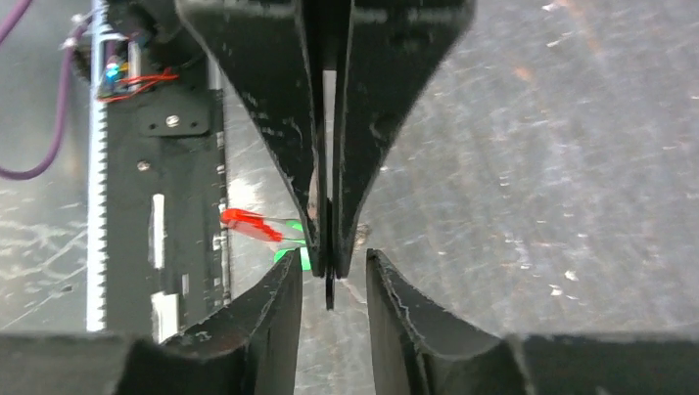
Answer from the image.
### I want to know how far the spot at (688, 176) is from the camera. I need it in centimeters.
About 48.9 cm

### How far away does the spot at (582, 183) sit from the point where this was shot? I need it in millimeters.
About 471 mm

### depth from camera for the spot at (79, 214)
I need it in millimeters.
About 396 mm

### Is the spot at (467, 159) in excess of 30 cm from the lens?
Yes

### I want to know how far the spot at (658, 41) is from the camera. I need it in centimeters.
About 52.2 cm

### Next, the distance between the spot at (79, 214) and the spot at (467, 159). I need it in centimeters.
About 39.4 cm

